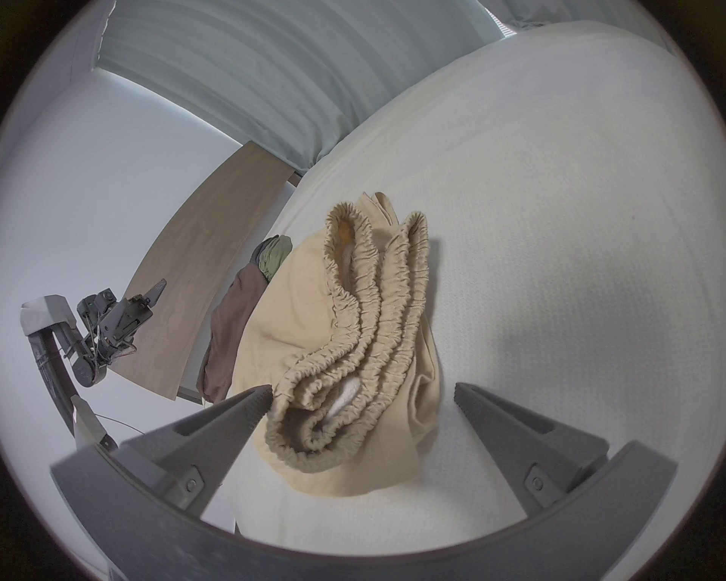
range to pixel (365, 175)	31.2 cm
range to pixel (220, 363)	36.9 cm
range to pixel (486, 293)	9.1 cm
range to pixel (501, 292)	8.6 cm
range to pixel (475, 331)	8.8 cm
